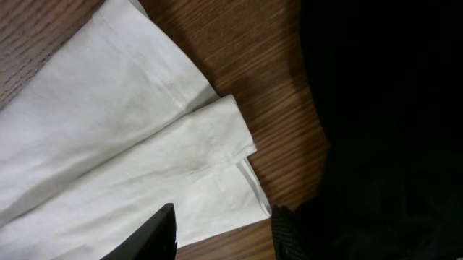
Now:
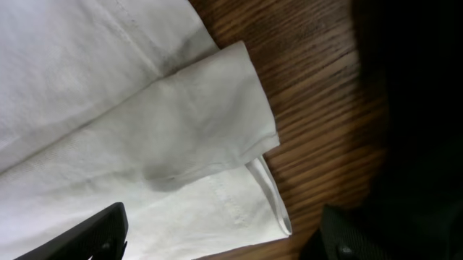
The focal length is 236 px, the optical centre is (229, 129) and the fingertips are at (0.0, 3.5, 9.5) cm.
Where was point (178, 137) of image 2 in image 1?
[196, 147]
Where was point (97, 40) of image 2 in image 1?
[151, 94]
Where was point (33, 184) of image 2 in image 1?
[106, 179]
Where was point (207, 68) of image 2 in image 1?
[213, 109]
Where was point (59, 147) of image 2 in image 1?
[124, 155]
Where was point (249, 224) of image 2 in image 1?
[241, 209]
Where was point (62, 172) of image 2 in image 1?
[124, 172]
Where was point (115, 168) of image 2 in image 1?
[155, 169]
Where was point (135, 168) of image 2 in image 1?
[168, 168]
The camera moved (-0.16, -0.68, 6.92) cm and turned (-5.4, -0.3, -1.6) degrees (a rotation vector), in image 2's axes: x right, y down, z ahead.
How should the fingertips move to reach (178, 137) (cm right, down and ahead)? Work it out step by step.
Same point in image 1: (196, 147)
Lens distortion: small
Corrected for the turn = (196, 147) rotated by (5.4, 0.3, 1.6) degrees = (197, 124)
Parallax in x = 197 - 178 = 19 px
Pixels from centre = 197 - 229 = -32 px
Depth = (focal length · move right - pixels from centre · move ahead) / parallax = (236 · (-0.16) - (-32) · 6.92) / 19 = (-37.76 - (-221.44)) / 19 = 183.68 / 19 = 9.7 cm
Right of the camera = (x - centre x) · depth / focal length = (178 - 229) · 9.7 / 236 = -2.1 cm
Down from the camera = (y - centre y) · depth / focal length = (137 - 129) · 9.7 / 236 = 0.3 cm
From the fingertips = (right, down, depth) - fingertips = (-2.1, 0.3, 9.7) - (0.0, 3.5, 9.5) = (-2.1, -3.2, 0.2) cm
Would closing now pinch that exact spot? no
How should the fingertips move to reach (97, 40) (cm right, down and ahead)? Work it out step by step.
Same point in image 1: (151, 94)
Lens distortion: small
Corrected for the turn = (151, 94) rotated by (5.4, 0.3, 1.6) degrees = (152, 69)
Parallax in x = 152 - 97 = 55 px
Pixels from centre = 152 - 229 = -77 px
Depth = (focal length · move right - pixels from centre · move ahead) / parallax = (236 · (-0.16) - (-77) · 6.92) / 55 = (-37.76 - (-532.84)) / 55 = 495.08 / 55 = 9.0 cm
Right of the camera = (x - centre x) · depth / focal length = (97 - 229) · 9.0 / 236 = -5.0 cm
Down from the camera = (y - centre y) · depth / focal length = (40 - 129) · 9.0 / 236 = -3.4 cm
From the fingertips = (right, down, depth) - fingertips = (-5.0, -3.4, 9.0) - (0.0, 3.5, 9.5) = (-5.0, -6.9, -0.5) cm
Would closing now pinch that exact spot? no
